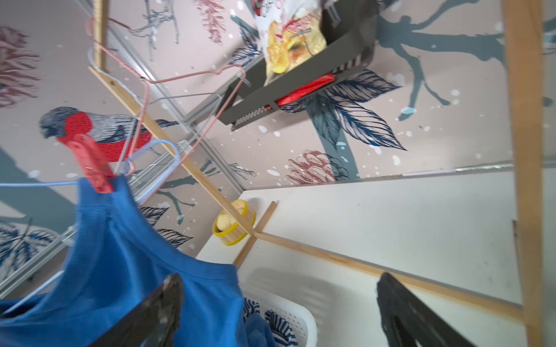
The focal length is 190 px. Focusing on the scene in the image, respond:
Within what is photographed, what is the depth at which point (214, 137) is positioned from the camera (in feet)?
2.972

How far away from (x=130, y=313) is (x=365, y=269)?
1.405ft

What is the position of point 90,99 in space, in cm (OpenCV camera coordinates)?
(-65.7, -23.2, 67.7)

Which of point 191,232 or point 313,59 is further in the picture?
point 191,232

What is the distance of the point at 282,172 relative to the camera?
832 millimetres

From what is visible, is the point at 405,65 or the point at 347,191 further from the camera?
the point at 347,191

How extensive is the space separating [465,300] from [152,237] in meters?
0.442

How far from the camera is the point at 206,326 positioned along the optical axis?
0.249 metres

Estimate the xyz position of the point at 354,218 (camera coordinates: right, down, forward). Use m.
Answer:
(0.199, 0.114, 0.512)

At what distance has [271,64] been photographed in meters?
0.425

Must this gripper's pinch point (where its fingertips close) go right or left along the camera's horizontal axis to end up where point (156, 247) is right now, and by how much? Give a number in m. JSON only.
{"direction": "left", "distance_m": 0.140}

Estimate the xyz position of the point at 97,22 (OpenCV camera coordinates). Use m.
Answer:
(-0.284, -0.218, 0.305)

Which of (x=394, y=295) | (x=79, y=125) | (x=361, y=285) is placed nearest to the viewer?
(x=394, y=295)

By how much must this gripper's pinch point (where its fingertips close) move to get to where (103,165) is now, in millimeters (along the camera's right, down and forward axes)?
(-176, -56, 99)

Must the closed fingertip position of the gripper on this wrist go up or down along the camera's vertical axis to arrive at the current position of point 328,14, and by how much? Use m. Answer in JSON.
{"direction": "up", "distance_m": 0.314}

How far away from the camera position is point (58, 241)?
57.7 centimetres

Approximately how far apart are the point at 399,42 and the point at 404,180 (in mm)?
303

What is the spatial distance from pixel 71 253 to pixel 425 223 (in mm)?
556

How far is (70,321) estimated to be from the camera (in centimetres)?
20.2

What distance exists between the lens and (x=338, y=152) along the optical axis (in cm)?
63.8

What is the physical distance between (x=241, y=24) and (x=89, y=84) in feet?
1.933

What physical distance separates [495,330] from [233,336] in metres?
0.346

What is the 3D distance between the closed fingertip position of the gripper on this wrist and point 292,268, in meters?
0.451

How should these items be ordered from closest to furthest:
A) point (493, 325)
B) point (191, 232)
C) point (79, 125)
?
point (493, 325) < point (79, 125) < point (191, 232)

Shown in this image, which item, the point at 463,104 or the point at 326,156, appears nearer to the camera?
the point at 463,104

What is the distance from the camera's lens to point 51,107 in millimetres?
613

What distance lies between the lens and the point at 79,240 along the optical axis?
195mm
